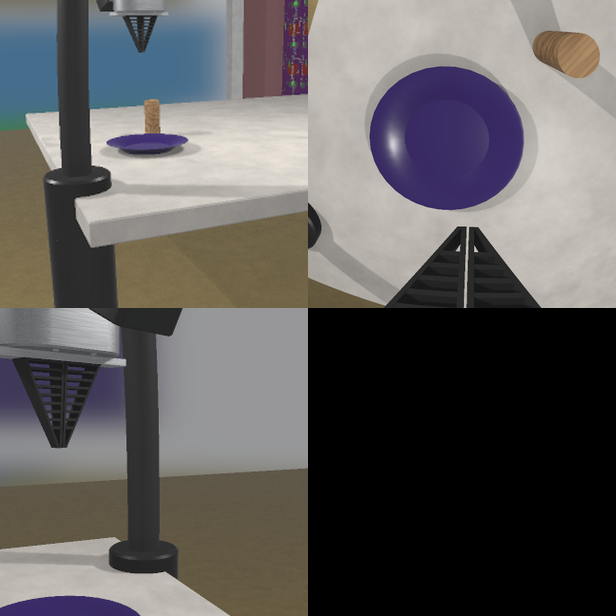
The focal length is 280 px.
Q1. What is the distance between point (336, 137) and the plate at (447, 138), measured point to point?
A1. around 12.2cm

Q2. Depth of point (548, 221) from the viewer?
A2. around 32.6cm

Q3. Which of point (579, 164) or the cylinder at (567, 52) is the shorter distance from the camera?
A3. the cylinder at (567, 52)

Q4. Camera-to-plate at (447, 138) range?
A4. around 27.7cm

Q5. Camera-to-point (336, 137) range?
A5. around 28.3cm

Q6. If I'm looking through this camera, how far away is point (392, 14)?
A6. around 22.9cm

